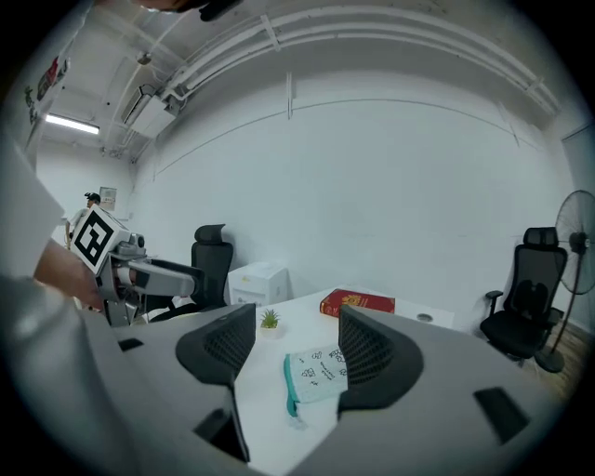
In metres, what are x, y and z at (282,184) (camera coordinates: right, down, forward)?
(-0.116, -0.406, 1.047)

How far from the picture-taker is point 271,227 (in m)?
1.08

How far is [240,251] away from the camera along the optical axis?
1190 mm

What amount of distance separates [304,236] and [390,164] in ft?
2.62

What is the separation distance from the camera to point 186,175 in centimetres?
146.7

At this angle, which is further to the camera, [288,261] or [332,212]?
[288,261]

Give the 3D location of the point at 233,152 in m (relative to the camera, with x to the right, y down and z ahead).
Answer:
(-0.630, -0.844, 1.203)

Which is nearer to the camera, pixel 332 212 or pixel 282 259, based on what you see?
pixel 332 212

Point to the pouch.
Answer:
(318, 368)

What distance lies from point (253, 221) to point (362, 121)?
1.19 meters

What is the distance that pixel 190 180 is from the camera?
1433mm

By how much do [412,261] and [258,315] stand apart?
96.9 cm

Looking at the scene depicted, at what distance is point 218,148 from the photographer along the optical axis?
1277 mm

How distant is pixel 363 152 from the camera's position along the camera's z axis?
853 mm

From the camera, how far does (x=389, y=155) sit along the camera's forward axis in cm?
79.9

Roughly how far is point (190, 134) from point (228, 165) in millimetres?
1237

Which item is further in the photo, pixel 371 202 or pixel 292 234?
pixel 292 234

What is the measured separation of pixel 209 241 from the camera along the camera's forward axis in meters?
1.10
